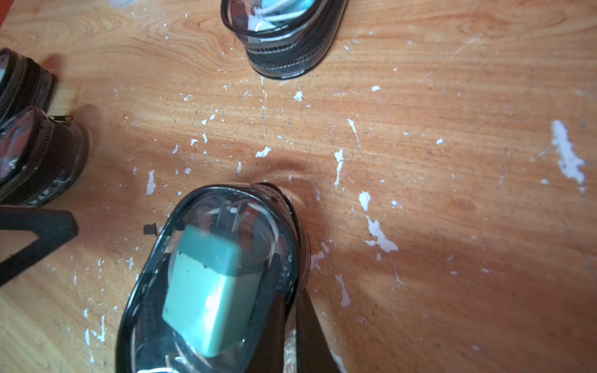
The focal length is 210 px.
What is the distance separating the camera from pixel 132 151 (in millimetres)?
189

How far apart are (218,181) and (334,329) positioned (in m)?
0.114

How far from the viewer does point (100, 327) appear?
156mm

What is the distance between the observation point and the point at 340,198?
0.123 meters

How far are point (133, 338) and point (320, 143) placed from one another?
13.3cm

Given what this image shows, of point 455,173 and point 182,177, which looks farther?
point 182,177

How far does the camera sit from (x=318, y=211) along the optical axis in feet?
0.413

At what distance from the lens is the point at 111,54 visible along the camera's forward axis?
0.238m

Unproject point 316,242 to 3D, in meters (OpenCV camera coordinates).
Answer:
(0.014, 0.033, 0.122)

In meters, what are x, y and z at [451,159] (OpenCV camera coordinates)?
(0.084, -0.011, 0.110)

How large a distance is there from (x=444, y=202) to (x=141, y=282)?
0.508 ft

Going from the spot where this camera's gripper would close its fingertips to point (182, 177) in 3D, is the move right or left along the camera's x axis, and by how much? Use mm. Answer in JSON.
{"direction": "left", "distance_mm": 86}

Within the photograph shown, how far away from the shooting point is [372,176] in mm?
121

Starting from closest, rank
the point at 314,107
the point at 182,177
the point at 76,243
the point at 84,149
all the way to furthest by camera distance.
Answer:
the point at 314,107 < the point at 182,177 < the point at 76,243 < the point at 84,149

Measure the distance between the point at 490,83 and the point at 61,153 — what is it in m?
0.327

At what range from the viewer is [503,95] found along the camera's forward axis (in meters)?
0.109

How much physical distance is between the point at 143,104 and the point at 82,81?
4.68 inches

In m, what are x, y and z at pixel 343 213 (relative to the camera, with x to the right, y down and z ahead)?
(0.030, 0.017, 0.121)

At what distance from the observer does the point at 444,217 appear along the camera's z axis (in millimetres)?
106

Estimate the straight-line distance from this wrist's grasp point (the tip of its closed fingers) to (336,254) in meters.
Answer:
0.035

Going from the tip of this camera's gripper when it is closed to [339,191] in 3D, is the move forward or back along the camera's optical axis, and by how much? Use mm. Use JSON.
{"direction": "forward", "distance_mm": 29}

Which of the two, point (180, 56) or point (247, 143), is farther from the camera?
point (180, 56)

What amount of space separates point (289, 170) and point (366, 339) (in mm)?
96

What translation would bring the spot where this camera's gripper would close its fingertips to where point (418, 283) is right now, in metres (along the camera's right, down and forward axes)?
(0.062, -0.004, 0.008)

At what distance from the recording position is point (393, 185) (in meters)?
0.116

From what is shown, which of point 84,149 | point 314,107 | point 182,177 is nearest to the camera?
point 314,107

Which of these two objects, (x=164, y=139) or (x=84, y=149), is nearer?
(x=164, y=139)
